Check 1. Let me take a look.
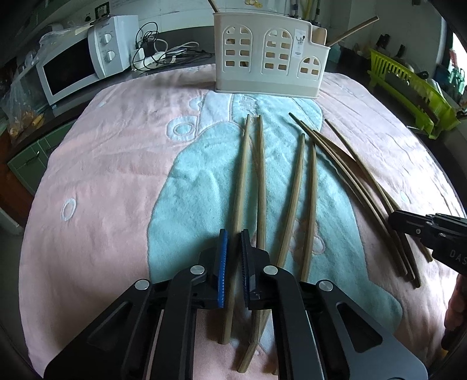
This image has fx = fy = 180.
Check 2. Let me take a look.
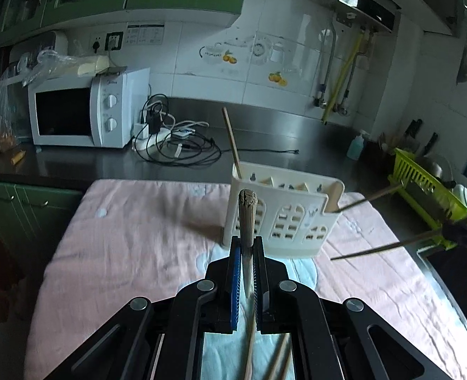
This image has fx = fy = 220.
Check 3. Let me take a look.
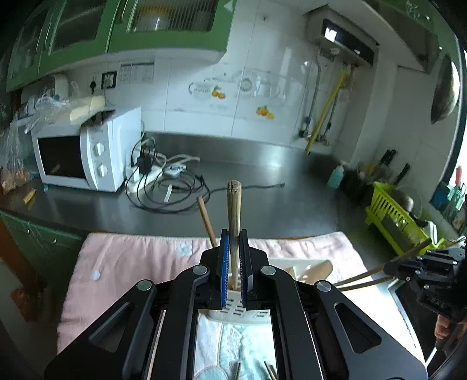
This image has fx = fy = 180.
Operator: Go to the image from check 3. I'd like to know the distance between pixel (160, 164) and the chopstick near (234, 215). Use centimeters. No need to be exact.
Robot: Roughly 68 centimetres.
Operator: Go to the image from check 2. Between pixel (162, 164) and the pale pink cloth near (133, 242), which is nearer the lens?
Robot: the pale pink cloth near (133, 242)
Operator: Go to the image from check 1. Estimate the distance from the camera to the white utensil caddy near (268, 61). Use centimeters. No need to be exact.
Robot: Around 23 centimetres.
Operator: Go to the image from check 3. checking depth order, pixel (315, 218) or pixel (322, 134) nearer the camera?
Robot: Pixel (315, 218), I think.
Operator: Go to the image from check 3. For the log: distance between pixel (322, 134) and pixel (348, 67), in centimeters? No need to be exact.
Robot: Close to 44 centimetres.
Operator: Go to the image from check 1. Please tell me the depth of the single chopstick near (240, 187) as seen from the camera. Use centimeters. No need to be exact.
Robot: Looks like 15 centimetres.
